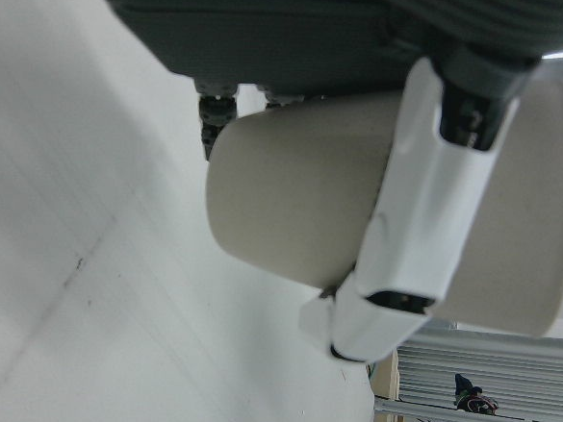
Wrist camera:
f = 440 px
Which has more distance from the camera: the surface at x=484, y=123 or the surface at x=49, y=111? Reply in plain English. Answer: Looks like the surface at x=49, y=111.
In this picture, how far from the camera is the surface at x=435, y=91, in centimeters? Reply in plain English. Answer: It's about 7.4 cm away.
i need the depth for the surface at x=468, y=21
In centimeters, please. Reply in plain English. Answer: The depth is 6.2 cm.
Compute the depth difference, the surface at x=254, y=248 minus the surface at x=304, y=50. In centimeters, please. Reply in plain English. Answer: Roughly 3.7 cm.
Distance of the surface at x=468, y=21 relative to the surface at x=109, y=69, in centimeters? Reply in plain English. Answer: Approximately 25.8 cm.
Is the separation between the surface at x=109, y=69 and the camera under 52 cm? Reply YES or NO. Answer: YES.
